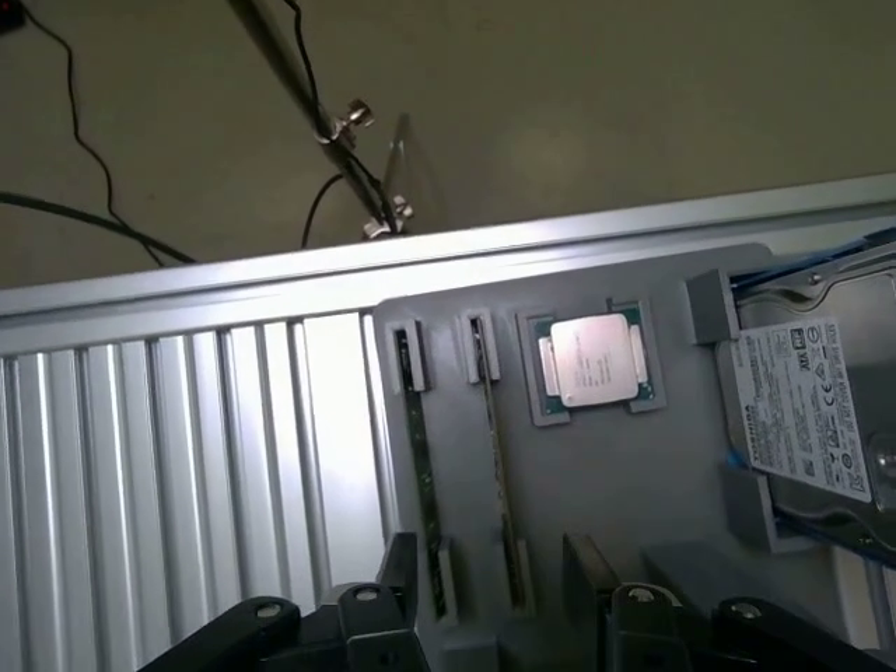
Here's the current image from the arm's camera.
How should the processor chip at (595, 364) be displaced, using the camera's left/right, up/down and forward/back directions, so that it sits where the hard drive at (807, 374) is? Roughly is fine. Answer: 59 mm right, 1 mm down, 67 mm back
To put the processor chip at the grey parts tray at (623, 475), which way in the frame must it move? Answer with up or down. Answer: Down
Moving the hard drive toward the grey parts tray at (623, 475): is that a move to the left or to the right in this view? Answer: Left
